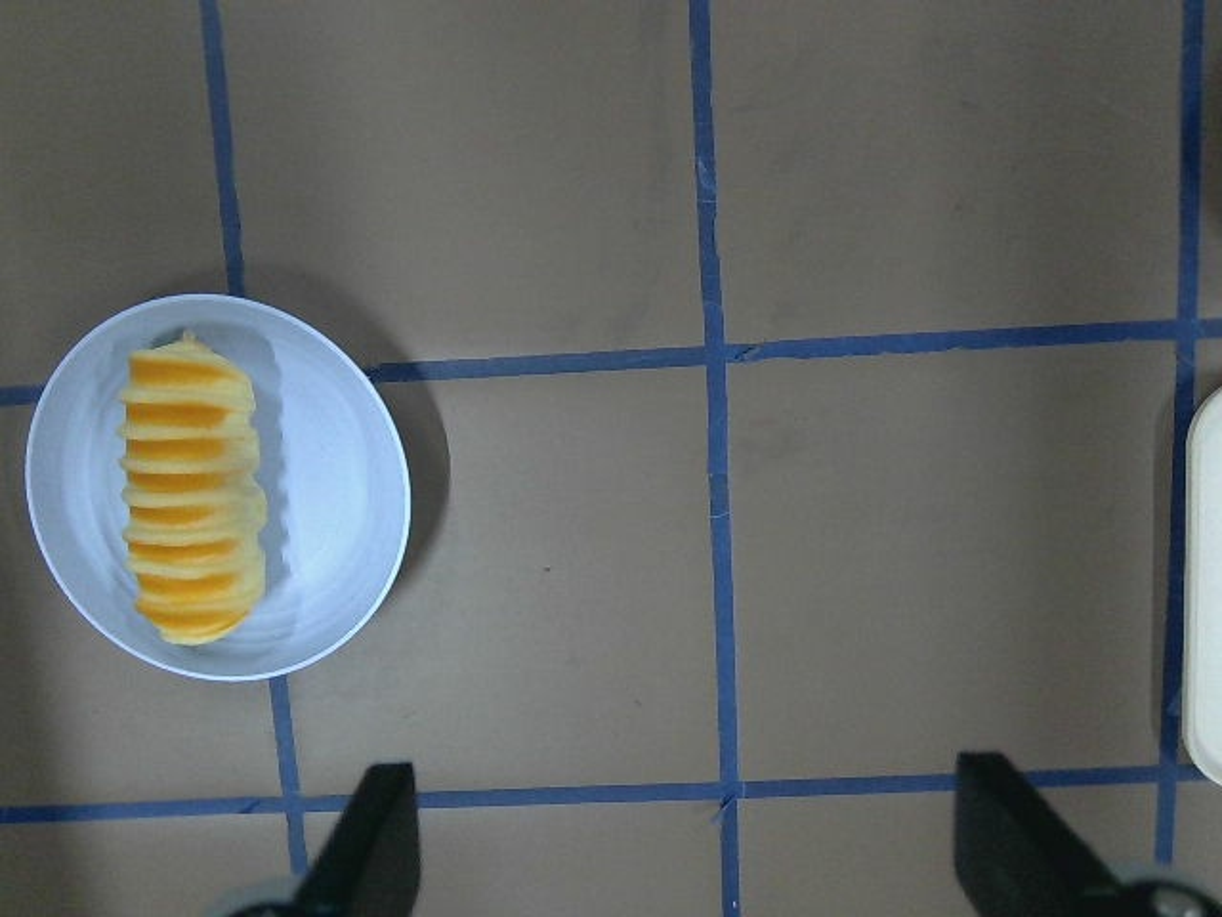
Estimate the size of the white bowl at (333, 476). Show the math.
True size ≈ 19.9 cm
Opposite edges: (75, 346), (358, 628)
Size in pixels = √((358 − 75)² + (628 − 346)²) = 400 px
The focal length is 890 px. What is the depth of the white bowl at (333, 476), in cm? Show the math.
Depth = focal length × true size ÷ size in pixels = 890 × 19.9 ÷ 400 = 44.3 cm
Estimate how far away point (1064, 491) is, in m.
0.46
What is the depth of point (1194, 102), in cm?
43.2
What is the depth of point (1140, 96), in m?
0.43
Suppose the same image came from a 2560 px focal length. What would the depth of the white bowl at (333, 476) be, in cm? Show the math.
Depth = focal length × true size ÷ size in pixels = 2560 × 19.9 ÷ 400 = 127.4 cm
